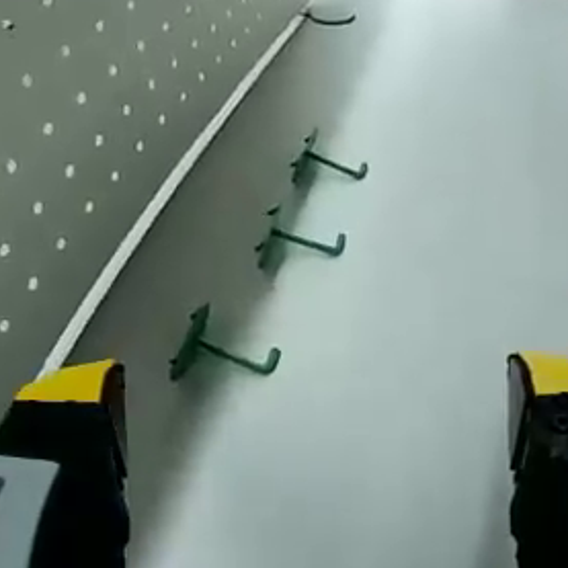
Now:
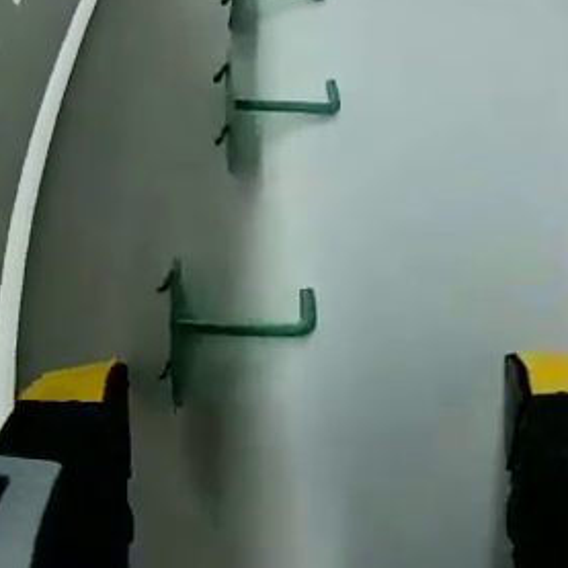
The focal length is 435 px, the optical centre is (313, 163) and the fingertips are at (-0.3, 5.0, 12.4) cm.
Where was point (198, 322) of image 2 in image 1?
[209, 342]
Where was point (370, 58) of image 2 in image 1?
[387, 224]
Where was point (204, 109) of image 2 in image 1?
[255, 229]
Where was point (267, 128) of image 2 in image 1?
[290, 252]
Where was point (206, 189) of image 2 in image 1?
[239, 274]
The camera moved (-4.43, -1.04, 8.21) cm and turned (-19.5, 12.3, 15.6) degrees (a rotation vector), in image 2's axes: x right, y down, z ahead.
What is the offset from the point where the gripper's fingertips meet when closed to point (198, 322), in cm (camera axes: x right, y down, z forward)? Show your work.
Match in image 1: (209, 342)
Lens distortion: too large to triangulate
Depth by eye: about 12.4 cm
Right of the camera: about -3.5 cm
Down from the camera: about 4.9 cm
Offset = (right, down, depth) - fingertips = (-3.5, 4.9, 12.4) - (-0.3, 5.0, 12.4) = (-3.2, -0.1, 0.0) cm
Between the fingers? maybe
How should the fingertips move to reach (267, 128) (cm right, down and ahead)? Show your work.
Match in image 1: (290, 252)
Lens distortion: small
Corrected for the turn = (290, 252) rotated by (19.5, -12.3, -15.6) degrees = (200, 120)
Parallax in x = 200 - 267 = -67 px
Pixels from centre = 200 - 313 = -113 px
Depth = (focal length * move right - pixels from centre * move ahead) / parallax = (435 * (-4.43) - (-113) * 8.21) / (-67) = (-1927.05 - (-927.73)) / (-67) = -999.32 / (-67) = 14.9 cm
Right of the camera = (x - centre x) * depth / focal length = (267 - 313) * 14.9 / 435 = -1.6 cm
Down from the camera = (y - centre y) * depth / focal length = (128 - 163) * 14.9 / 435 = -1.2 cm
Offset = (right, down, depth) - fingertips = (-1.6, -1.2, 14.9) - (-0.3, 5.0, 12.4) = (-1.3, -6.2, 2.5) cm
Between the fingers? no
